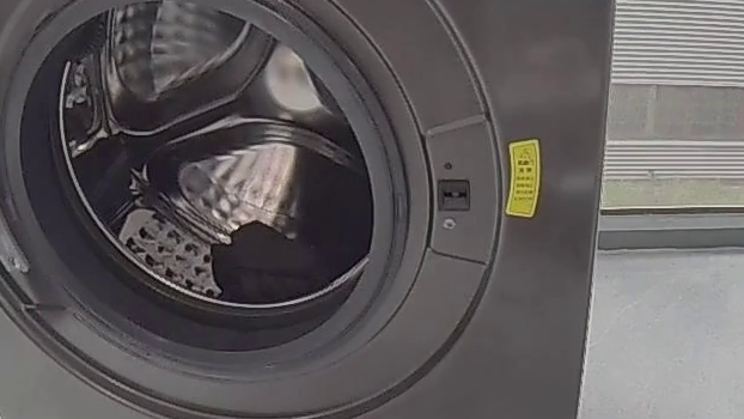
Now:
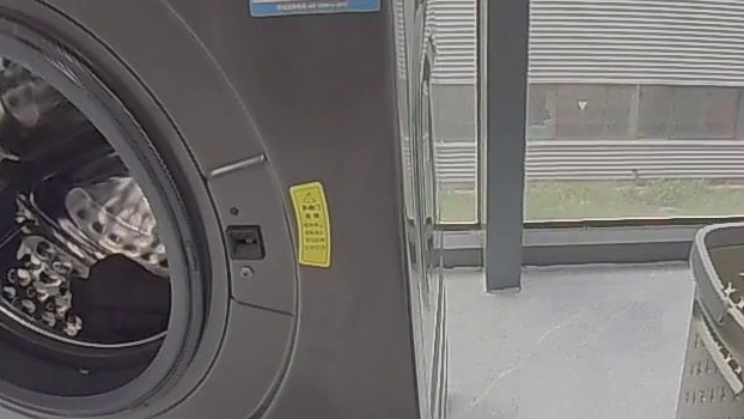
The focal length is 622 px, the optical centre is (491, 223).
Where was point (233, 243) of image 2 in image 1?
[441, 196]
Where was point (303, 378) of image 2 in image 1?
[486, 324]
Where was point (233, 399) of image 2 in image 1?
[410, 347]
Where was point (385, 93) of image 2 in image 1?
[603, 65]
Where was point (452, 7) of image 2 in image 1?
hidden
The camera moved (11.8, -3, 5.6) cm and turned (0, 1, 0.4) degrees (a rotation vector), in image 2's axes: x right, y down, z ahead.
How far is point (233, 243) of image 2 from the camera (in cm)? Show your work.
Same point in image 1: (441, 196)
Lens distortion: too large to triangulate
Depth by eye ≈ 36.9 cm
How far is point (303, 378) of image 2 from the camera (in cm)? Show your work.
Same point in image 1: (486, 324)
Lens distortion: too large to triangulate
Depth by eye ≈ 41.3 cm
